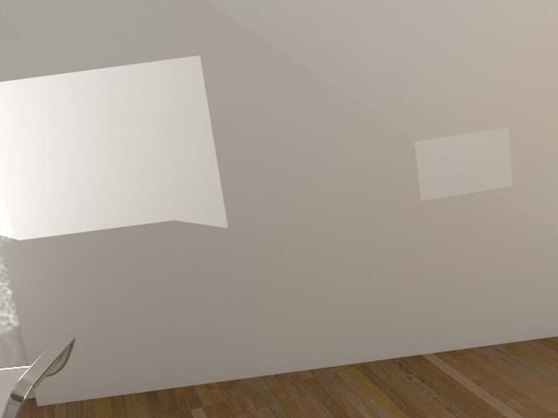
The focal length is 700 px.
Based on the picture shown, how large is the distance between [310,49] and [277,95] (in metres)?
0.26

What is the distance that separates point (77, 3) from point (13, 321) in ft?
5.40

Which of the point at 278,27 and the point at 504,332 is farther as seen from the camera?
the point at 504,332

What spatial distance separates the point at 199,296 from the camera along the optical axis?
11.6 ft

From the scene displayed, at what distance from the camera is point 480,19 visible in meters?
3.30

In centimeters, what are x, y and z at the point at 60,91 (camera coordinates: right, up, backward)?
(-102, 55, -329)

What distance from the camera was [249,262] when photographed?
11.5 ft

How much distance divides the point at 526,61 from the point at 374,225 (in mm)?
1071

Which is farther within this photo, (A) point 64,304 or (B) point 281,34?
(A) point 64,304

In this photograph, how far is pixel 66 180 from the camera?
11.1 ft

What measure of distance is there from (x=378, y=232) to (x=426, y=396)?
0.82 m

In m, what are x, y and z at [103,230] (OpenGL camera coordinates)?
(-0.86, -0.11, -3.43)

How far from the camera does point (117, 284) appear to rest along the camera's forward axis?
3.49 m

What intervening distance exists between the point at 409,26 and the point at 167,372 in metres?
2.10

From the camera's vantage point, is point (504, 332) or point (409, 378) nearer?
point (409, 378)

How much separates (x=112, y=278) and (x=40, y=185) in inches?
22.5

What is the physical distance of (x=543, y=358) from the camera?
3415mm

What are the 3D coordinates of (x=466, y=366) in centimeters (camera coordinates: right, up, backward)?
(93, -78, -344)

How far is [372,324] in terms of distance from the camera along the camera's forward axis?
359 centimetres

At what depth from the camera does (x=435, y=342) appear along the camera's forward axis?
3.62m

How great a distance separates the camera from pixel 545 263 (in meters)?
3.56
